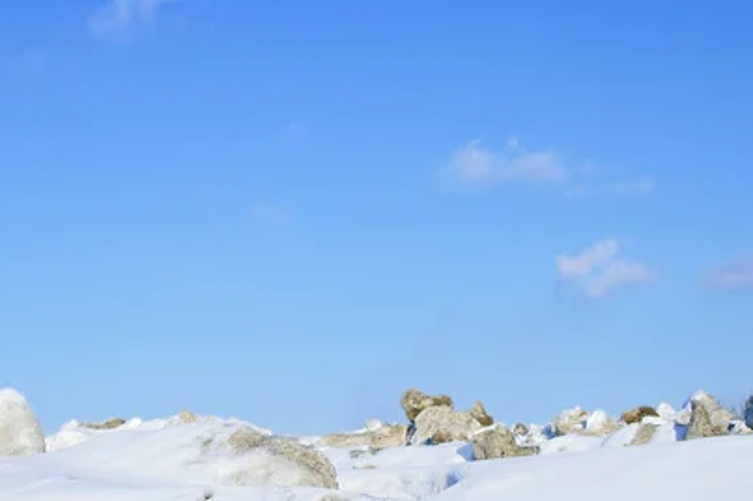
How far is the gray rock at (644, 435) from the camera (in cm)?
1187.9
